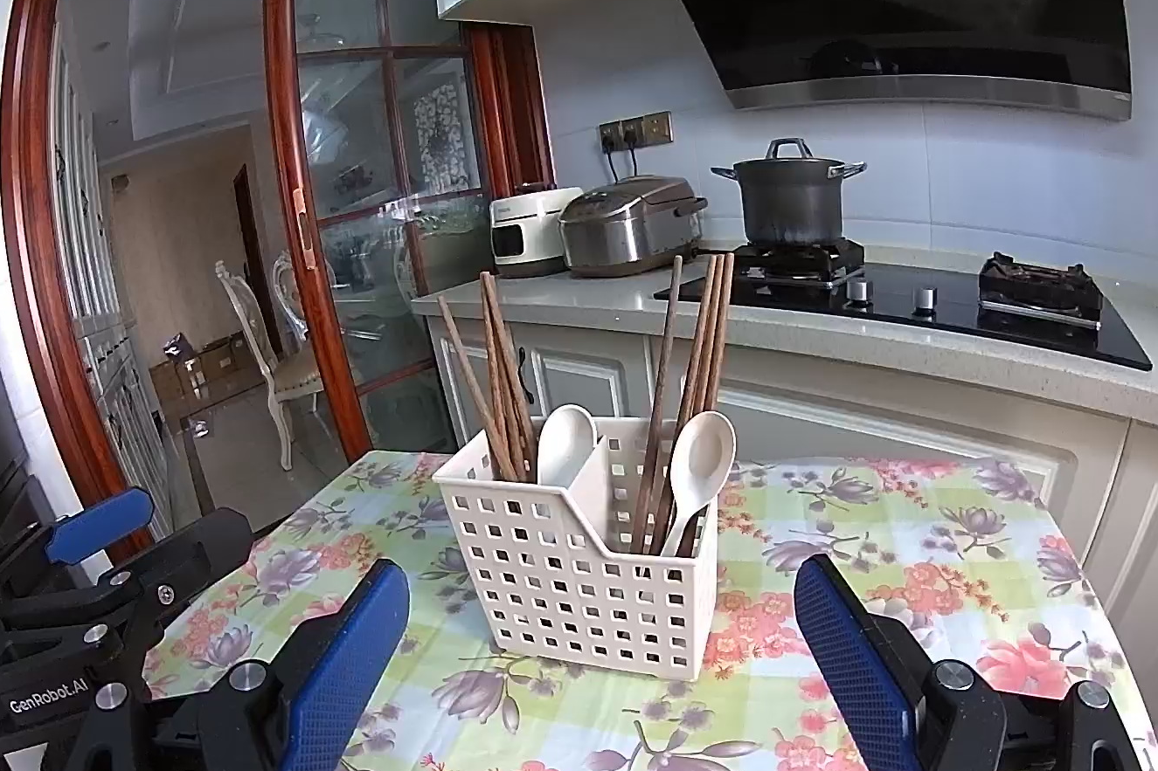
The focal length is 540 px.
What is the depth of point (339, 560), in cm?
47.8
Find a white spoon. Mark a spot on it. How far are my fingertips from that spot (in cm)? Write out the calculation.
Where the fingertips would meet: at (607, 573), depth ≈ 12.9 cm
White spoon: at (567, 432), depth ≈ 33.5 cm
Ahead = object depth − fingertip depth = 33.5 − 12.9 = 20.6 cm
Right of the fingertips ≈ -2.3 cm
Down from the fingertips ≈ -3.2 cm
Distance = √(ahead² + right² + down²) = √(20.6² + (-2.3)² + (-3.2)²) = 21.0 cm
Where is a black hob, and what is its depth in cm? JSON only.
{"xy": [1019, 329], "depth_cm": 55.4}
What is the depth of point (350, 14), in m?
1.119
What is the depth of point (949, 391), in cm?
56.7
